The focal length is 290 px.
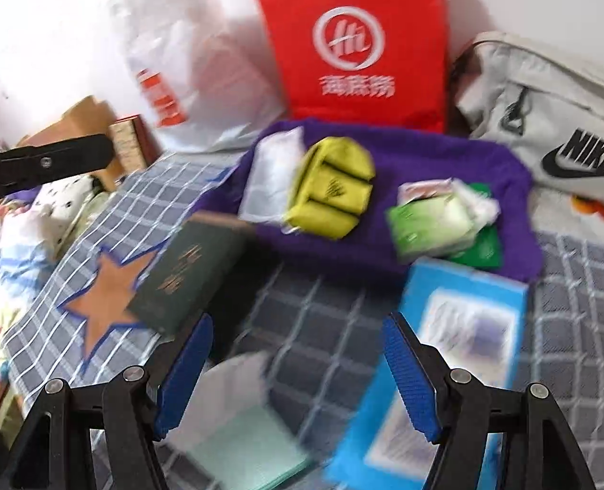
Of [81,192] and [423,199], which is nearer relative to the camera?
[423,199]

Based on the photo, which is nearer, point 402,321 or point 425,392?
point 425,392

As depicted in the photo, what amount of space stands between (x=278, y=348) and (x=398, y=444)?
13.2 cm

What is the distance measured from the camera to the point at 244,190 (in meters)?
0.34

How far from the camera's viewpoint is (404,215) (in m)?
0.26

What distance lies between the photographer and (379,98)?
0.33 metres

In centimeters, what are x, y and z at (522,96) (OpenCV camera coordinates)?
(25.7, -17.0, 23.6)

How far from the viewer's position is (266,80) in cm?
40.4

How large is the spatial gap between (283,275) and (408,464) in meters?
0.20

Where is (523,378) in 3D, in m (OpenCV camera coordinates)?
(0.176, 0.107, 0.166)

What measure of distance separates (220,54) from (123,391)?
1.355ft

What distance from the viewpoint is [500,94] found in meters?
0.26

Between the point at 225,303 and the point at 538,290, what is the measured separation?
28.4cm

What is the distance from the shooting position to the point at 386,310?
0.24 m

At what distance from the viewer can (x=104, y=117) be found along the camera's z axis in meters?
0.72

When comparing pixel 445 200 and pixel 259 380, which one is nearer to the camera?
pixel 259 380

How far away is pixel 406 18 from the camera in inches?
9.30

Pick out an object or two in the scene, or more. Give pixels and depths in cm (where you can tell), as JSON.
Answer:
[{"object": "glossy blue box", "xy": [439, 345]}, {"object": "pale green pack", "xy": [253, 454], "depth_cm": 16.3}]
